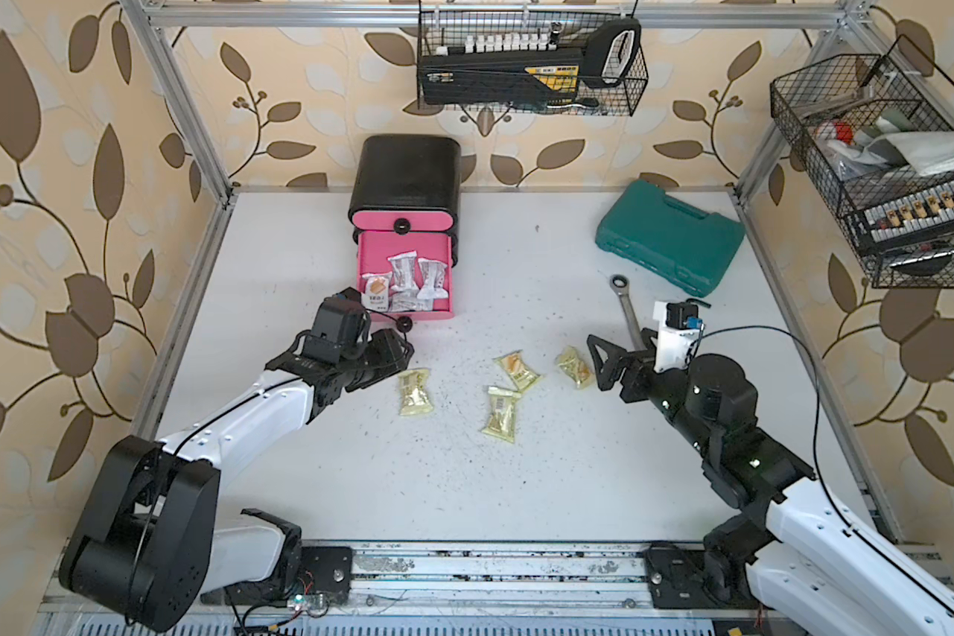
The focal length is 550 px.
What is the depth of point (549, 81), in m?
0.848
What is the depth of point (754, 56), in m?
1.010
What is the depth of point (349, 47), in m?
0.999
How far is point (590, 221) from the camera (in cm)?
116.0
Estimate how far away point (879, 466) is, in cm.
88.2
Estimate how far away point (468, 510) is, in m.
0.816
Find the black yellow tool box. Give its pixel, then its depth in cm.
(526, 75), 84.1 cm
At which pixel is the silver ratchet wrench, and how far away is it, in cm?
(619, 283), 106.6 cm
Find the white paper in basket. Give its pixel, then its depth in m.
(936, 151), 0.638 m
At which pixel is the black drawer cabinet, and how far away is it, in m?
(414, 182), 1.013 m
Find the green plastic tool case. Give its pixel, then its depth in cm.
(692, 245), 109.2 cm
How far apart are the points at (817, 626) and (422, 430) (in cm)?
54.3
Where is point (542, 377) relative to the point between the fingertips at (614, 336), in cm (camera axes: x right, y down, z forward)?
-8.5, 9.3, 12.8
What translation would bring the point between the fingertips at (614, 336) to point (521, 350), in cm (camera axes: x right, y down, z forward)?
-11.5, 5.4, 16.8
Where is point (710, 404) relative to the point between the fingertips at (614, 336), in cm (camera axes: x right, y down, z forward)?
4.4, 4.1, -20.3
